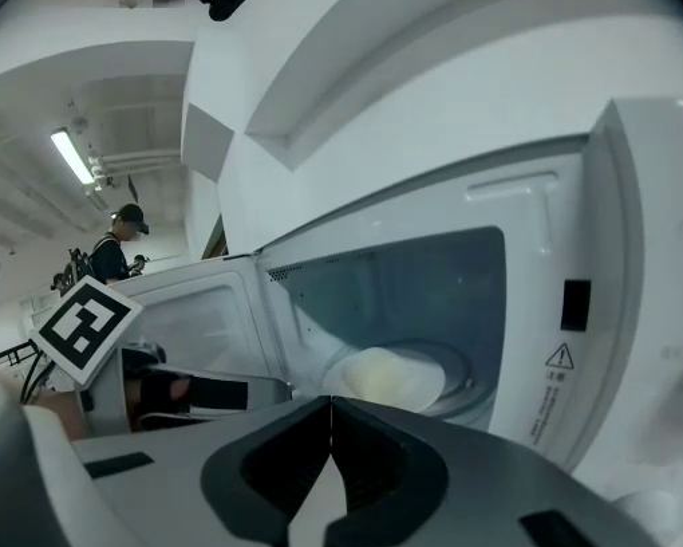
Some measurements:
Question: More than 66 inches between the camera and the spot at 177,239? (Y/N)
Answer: Y

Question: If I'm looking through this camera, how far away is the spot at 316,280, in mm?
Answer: Estimated at 356 millimeters.

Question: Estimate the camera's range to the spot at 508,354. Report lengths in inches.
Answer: Somewhere near 3.1 inches.

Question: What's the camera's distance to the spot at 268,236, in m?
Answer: Roughly 0.616 meters from the viewpoint.

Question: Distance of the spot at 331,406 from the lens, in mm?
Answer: I'd say 92 millimeters.

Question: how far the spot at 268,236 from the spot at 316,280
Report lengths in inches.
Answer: Estimated: 13.6 inches.

